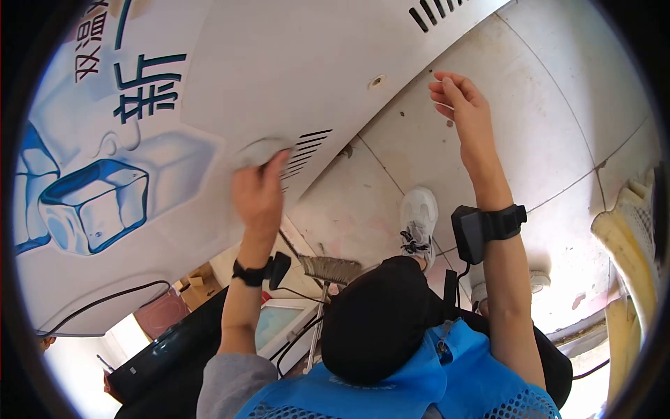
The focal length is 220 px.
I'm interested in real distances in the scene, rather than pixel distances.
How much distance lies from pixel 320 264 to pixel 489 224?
0.72m

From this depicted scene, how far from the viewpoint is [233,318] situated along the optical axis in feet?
1.00

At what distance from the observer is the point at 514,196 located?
14.20 inches

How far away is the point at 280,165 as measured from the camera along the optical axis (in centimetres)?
27.2

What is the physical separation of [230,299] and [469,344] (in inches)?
14.10

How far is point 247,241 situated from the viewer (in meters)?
0.31

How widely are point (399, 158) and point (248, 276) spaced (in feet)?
1.40

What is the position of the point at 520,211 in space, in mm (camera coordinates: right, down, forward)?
(212, -5, 188)

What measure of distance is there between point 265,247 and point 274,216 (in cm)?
5.4

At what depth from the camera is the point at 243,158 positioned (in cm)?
23.4

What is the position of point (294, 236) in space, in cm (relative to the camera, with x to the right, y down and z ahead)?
(-20.4, 8.8, 92.5)

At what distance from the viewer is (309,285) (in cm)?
103.6

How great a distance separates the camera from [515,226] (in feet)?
0.62

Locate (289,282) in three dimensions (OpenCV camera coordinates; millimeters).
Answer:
(-279, 361, 1115)

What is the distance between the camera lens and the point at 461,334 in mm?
183

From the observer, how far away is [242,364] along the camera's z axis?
0.19m

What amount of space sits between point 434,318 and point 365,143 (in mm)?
462
